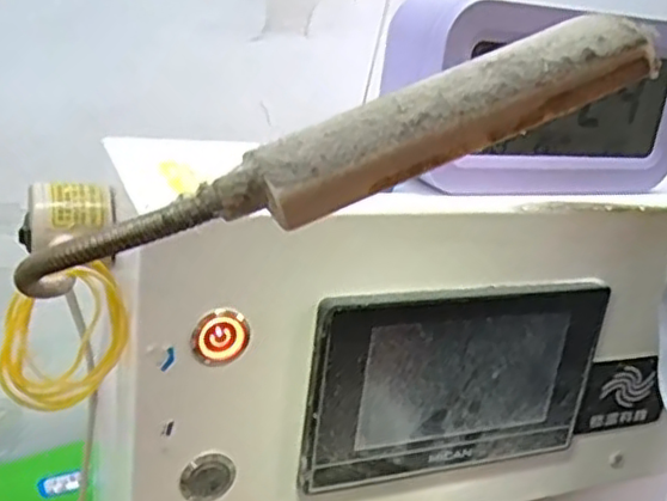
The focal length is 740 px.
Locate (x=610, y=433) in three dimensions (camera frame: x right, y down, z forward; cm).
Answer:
(13.7, 9.1, 37.1)

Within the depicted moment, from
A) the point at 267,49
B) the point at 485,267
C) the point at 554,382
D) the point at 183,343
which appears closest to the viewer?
the point at 183,343

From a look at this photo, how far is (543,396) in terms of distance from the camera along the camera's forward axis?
334 mm

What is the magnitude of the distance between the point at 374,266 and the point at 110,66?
0.909ft

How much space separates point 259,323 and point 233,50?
28.7cm

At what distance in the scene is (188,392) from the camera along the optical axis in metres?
0.267

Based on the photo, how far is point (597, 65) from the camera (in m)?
0.158

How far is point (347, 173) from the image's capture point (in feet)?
0.480

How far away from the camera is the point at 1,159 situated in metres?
0.467

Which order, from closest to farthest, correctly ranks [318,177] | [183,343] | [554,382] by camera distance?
[318,177]
[183,343]
[554,382]

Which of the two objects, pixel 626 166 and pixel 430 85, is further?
pixel 626 166

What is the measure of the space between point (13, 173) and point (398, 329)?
1.005 ft

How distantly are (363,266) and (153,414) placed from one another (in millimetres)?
94

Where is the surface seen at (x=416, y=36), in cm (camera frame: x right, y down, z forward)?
(3.3, -8.4, 29.1)

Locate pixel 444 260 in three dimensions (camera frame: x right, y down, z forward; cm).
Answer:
(4.3, 0.4, 29.2)

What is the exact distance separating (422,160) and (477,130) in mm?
13

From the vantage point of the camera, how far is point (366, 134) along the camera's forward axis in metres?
0.150

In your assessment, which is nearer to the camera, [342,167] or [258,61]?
[342,167]

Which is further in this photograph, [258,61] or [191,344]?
[258,61]

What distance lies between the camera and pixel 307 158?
0.484 ft

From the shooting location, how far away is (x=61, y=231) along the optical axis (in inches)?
10.74

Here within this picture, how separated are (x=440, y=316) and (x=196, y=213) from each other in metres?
0.165

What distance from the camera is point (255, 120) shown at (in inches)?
20.81
